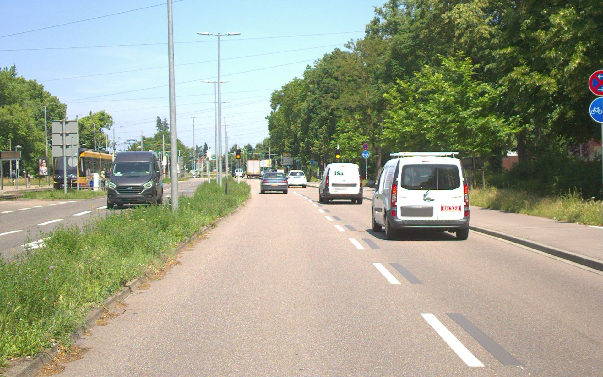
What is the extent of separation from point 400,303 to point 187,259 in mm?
6202

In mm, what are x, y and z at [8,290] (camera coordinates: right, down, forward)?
(-2484, 892, 9180)

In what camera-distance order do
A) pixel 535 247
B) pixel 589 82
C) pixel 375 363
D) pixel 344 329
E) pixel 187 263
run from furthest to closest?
pixel 589 82
pixel 535 247
pixel 187 263
pixel 344 329
pixel 375 363

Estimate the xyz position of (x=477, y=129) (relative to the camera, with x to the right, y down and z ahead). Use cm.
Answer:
(730, -225, 4407)

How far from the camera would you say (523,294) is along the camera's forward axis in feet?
42.9

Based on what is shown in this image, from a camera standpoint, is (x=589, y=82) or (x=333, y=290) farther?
(x=589, y=82)

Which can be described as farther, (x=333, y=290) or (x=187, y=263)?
(x=187, y=263)

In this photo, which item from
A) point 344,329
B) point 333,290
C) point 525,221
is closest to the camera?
point 344,329

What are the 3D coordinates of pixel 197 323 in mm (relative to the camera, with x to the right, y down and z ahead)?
(-995, 1341, 10465)

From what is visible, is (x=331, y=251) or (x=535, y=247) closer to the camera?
(x=331, y=251)

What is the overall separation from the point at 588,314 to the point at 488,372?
3.67 m

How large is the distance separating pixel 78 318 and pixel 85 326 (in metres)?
0.16

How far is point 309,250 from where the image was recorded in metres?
19.7

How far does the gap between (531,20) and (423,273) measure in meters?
31.8

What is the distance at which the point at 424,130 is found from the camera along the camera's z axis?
51.4 meters

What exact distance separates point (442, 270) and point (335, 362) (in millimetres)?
7874

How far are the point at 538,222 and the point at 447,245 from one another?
6.69 meters

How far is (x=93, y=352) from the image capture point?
348 inches

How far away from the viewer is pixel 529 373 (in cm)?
796

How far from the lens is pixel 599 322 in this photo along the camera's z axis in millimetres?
10766

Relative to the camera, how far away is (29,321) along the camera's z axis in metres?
8.84

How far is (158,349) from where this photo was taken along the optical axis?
29.6 feet

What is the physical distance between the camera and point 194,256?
721 inches
